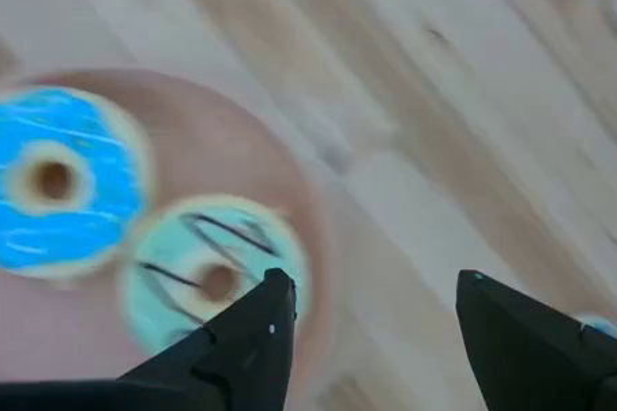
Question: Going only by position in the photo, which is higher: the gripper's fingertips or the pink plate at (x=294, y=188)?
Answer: The pink plate at (x=294, y=188).

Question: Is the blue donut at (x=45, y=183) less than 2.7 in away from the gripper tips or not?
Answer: No.

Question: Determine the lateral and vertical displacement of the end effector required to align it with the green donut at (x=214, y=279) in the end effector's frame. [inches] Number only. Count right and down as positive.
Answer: -2.5, 1.5

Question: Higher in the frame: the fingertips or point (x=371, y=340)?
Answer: The fingertips.

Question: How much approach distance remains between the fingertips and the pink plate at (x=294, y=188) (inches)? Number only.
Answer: 5.0

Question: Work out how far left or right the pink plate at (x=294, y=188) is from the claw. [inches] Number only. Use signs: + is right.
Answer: -1.3

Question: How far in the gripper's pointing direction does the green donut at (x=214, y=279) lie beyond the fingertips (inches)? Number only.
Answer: 2.7

